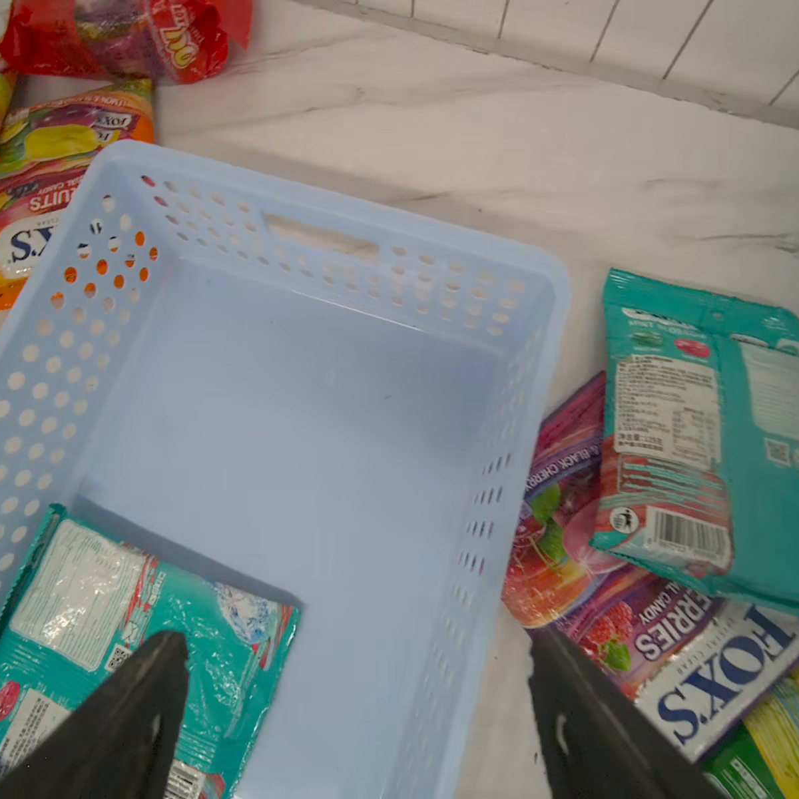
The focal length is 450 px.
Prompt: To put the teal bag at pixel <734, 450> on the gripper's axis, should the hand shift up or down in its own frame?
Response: down

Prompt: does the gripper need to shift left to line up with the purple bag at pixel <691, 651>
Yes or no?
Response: no

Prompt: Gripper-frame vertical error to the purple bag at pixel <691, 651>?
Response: 10.8 cm down

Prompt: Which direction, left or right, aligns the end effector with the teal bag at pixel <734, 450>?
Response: right

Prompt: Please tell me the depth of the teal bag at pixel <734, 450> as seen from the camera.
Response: about 22.5 cm

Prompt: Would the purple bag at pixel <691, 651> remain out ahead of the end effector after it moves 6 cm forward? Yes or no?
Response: yes

